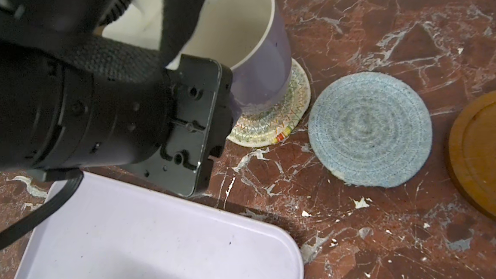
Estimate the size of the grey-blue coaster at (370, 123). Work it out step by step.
True size: about 10.4 cm
Edges: (366, 185), (374, 72)
Apparent size = sqrt((374 - 366)^2 + (185 - 72)^2) = 113 px
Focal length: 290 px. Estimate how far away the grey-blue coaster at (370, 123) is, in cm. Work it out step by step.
Distance = focal length * true size / apparent size = 290 * 10.4 / 113 = 26.7 cm
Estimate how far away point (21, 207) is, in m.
0.372
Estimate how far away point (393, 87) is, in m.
0.275
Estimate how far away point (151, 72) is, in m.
0.139
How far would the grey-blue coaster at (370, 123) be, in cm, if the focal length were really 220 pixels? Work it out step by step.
Distance = focal length * true size / apparent size = 220 * 10.4 / 113 = 20.2 cm
